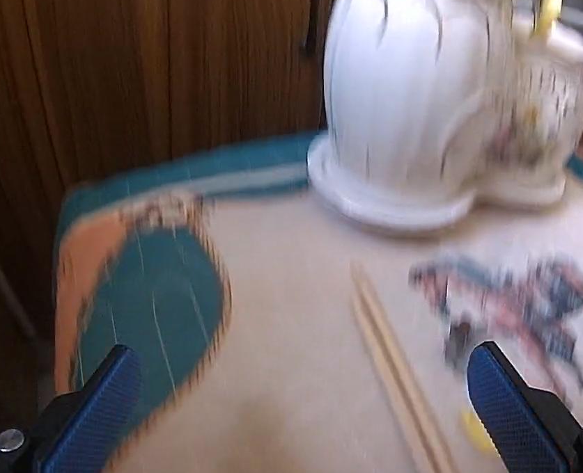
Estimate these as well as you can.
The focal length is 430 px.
Question: How far does the camera sit from point [395, 417], in centimeters?
Answer: 15.3

Question: Compute the depth of point [486, 181] in camera coordinates. Report lengths in centimeters.
Answer: 23.6

Question: Measure point [395, 417] to point [269, 42], straight line. Report lengths in centimeters.
Answer: 41.3

